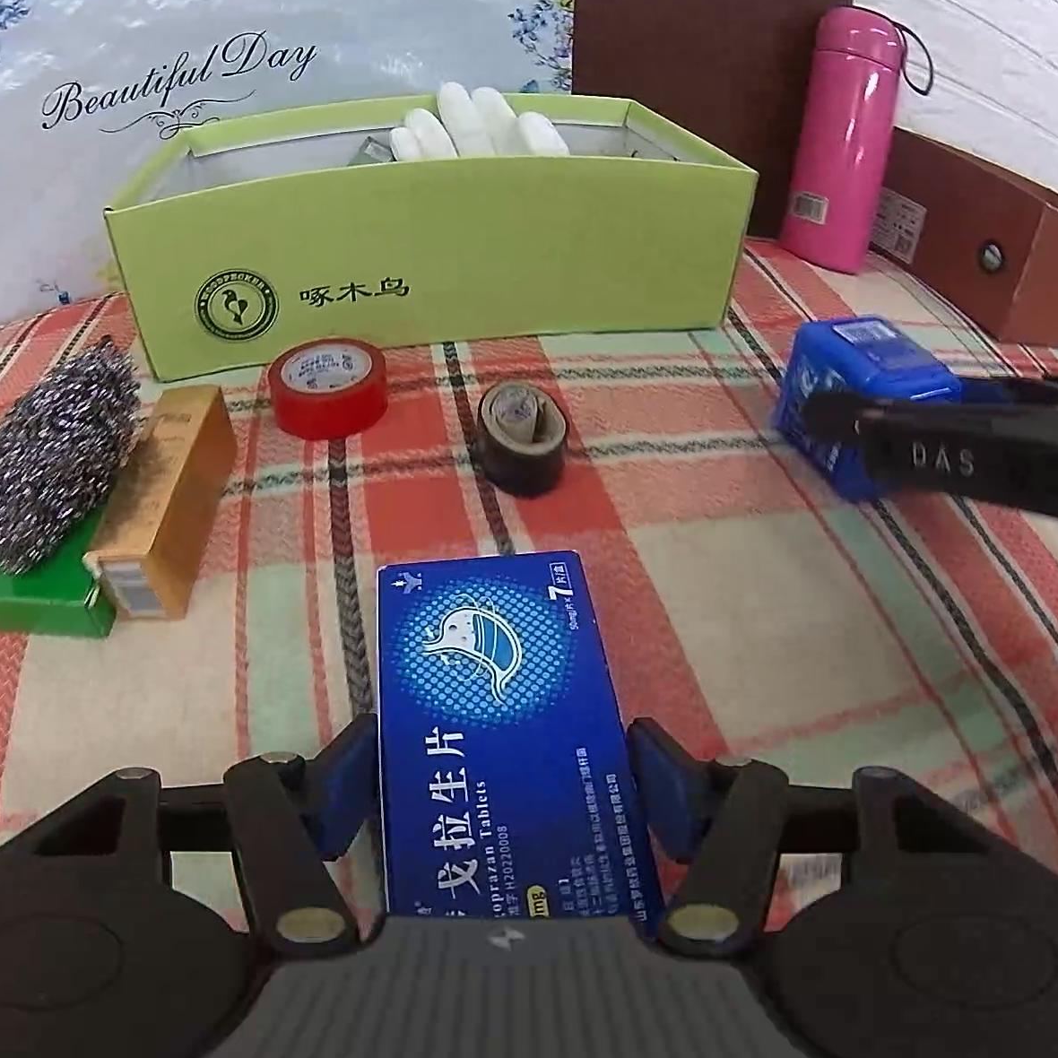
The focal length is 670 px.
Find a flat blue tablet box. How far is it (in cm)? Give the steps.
Position in the image: (497, 643)
Opposite edges: (380, 753), (623, 739)
Size in the image = √((623 - 380)² + (753 - 739)²) = 243 px
True size ≈ 5.3 cm
Distance from the camera = focal length · true size / size in the image = 670 · 5.3 / 243 = 14.6 cm
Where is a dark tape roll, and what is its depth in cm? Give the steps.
Position in the image: (523, 437)
Opposite edges: (475, 432), (567, 447)
Size in the image = √((567 - 475)² + (447 - 432)²) = 93 px
True size ≈ 3.3 cm
Distance from the camera = focal length · true size / size in the image = 670 · 3.3 / 93 = 23.8 cm
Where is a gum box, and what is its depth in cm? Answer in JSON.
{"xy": [864, 356], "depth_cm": 21.7}
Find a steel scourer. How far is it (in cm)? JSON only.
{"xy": [57, 463], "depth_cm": 16.6}
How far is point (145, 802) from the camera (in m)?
0.08
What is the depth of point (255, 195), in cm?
21.6
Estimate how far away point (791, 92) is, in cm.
35.7
